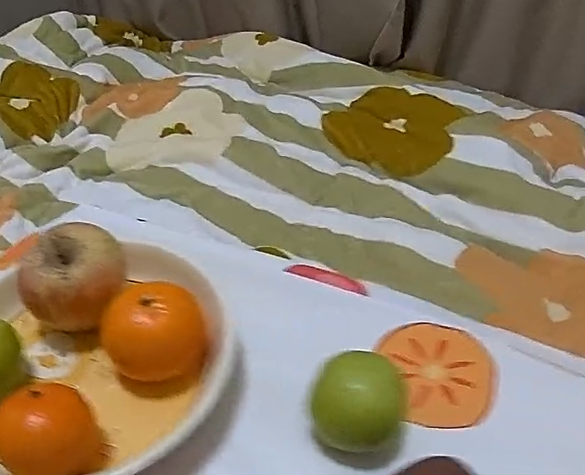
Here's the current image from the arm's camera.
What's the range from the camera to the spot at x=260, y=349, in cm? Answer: 32.3 cm
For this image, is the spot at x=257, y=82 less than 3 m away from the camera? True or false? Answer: True
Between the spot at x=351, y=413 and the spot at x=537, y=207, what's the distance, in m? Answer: 0.607 m
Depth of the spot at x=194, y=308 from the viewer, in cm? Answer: 28.8 cm
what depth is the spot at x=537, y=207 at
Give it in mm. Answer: 726 mm
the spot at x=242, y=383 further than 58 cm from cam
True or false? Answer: False
